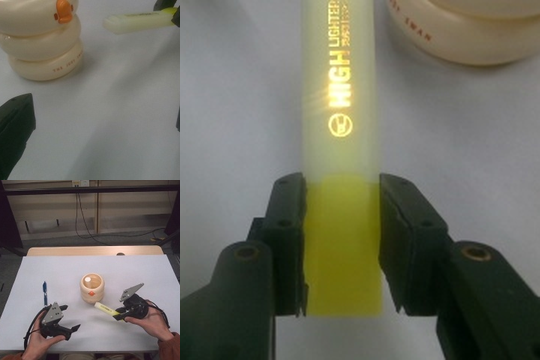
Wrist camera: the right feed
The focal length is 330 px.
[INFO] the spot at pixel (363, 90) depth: 9 centimeters.
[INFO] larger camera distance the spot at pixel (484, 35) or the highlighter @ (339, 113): The spot at pixel (484, 35).
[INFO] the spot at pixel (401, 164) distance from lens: 17 centimeters.
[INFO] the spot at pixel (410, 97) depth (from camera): 18 centimeters.
